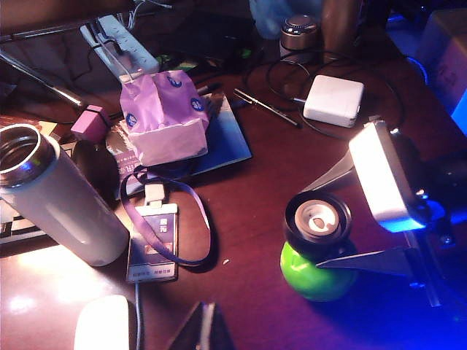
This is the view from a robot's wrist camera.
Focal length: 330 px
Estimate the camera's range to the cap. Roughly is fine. It's 320 mm away.
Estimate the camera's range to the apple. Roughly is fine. It's 327 mm away.
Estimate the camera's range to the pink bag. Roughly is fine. It's 434 mm away.
